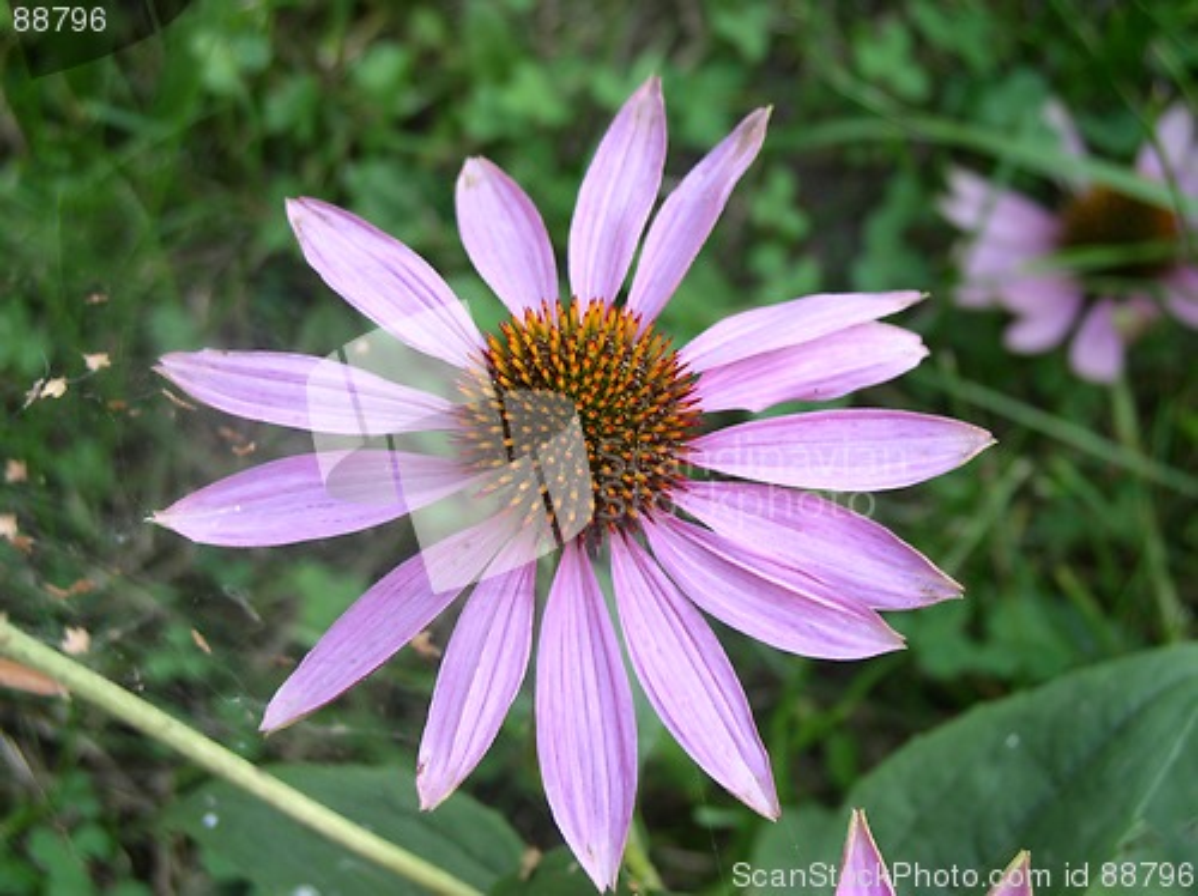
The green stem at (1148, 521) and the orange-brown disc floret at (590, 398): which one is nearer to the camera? The orange-brown disc floret.
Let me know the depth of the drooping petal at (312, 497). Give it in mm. 257 mm.
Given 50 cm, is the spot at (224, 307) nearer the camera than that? Yes.
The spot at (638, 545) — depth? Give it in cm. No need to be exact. 27 cm.
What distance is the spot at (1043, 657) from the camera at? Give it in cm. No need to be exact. 35 cm.
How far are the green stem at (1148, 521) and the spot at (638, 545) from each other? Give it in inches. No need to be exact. 6 in.
